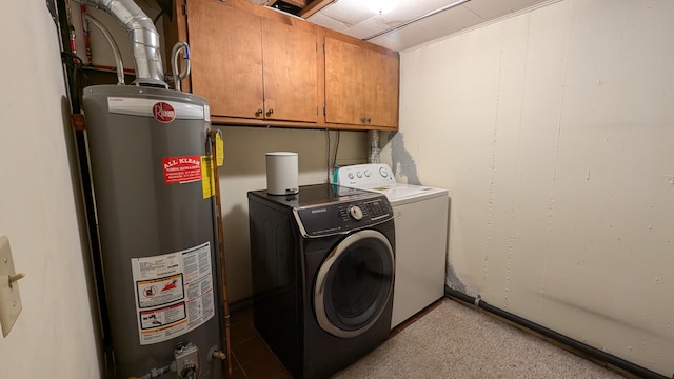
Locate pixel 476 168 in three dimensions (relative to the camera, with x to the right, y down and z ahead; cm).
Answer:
(104, -15, 205)

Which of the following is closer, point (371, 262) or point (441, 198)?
point (371, 262)

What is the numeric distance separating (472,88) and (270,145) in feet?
5.12

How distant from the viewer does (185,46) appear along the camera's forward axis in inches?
47.6

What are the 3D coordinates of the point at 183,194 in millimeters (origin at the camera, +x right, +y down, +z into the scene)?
(-584, 18, 1048)

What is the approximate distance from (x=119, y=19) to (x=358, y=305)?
1.72 metres

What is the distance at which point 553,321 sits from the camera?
5.82 ft

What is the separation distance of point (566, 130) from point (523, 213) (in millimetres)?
564

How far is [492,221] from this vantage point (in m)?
2.01

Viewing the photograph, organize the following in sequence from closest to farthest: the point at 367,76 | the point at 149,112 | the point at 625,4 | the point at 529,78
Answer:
the point at 149,112 < the point at 625,4 < the point at 529,78 < the point at 367,76

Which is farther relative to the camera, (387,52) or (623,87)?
(387,52)

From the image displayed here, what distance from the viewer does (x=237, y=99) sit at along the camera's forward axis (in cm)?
157

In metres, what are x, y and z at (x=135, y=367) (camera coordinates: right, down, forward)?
(-0.75, 0.66, 1.02)

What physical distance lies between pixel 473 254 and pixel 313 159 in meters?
1.50

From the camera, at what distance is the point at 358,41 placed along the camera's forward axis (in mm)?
2127

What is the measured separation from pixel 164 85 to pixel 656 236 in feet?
7.92

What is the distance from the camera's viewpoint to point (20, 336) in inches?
16.3

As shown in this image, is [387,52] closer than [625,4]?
No

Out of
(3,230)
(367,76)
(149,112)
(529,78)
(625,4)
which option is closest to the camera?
(3,230)

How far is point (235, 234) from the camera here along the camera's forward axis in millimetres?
2035

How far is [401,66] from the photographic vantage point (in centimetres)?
244

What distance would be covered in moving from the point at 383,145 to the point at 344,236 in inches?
60.9

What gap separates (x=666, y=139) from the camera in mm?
1339
